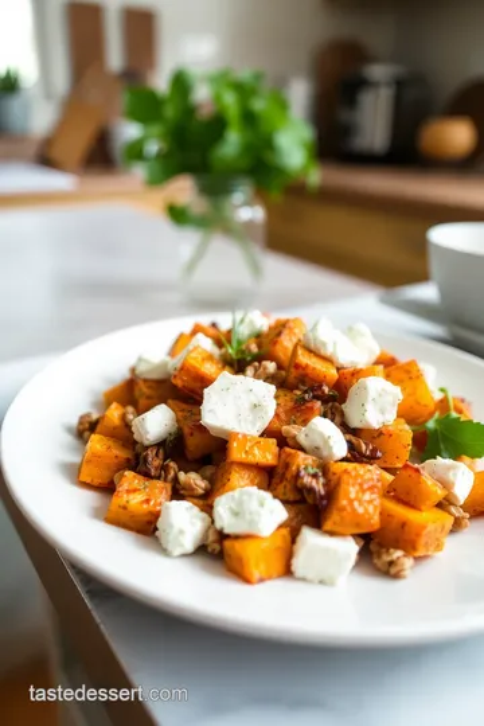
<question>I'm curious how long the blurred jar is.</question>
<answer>Measured end to end, the blurred jar is approximately 4.0 inches.</answer>
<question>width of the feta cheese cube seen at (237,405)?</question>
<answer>The estimated width of the feta cheese cube seen at (237,405) is 1.2 inches.</answer>
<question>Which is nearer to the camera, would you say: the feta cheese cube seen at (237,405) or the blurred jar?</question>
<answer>The feta cheese cube seen at (237,405) and the blurred jar differ in depth, and the closer of them is the feta cheese cube.</answer>
